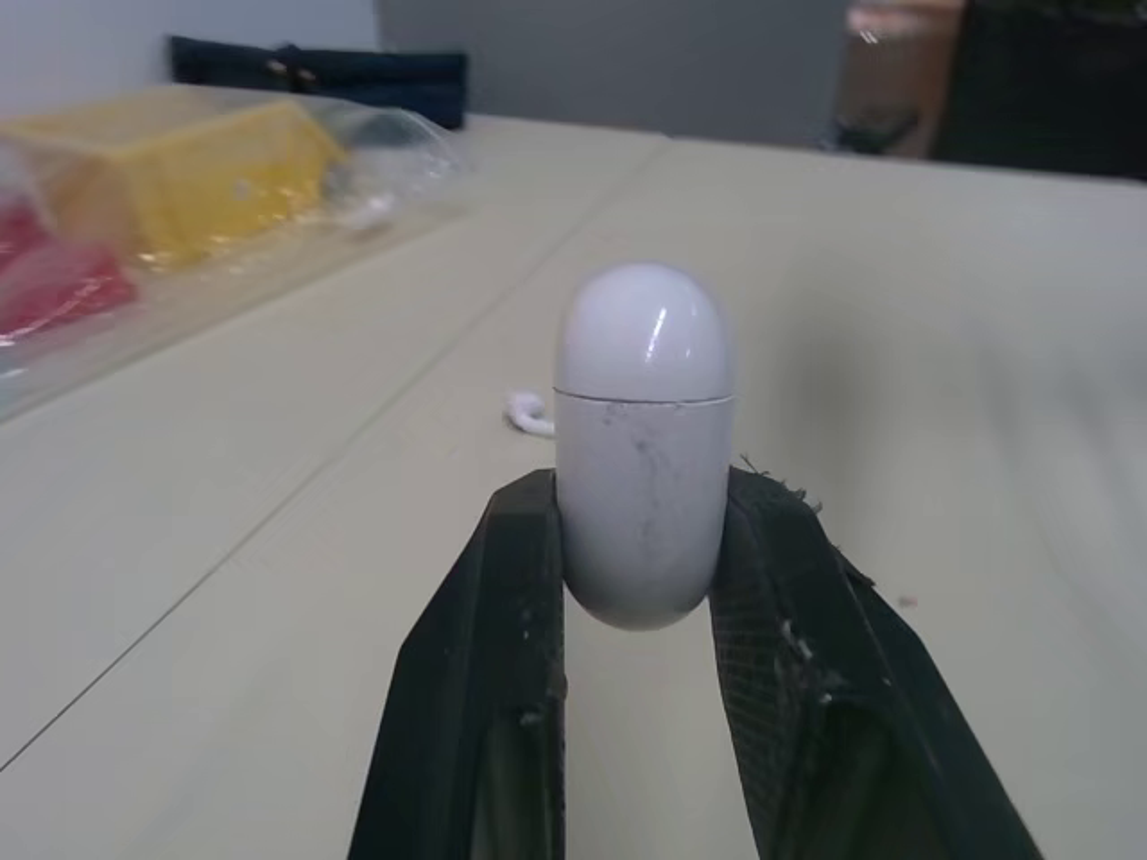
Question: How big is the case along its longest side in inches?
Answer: 1.6 inches

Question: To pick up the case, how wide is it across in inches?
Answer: 0.8 inches

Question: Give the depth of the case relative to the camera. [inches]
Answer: 2.9 inches

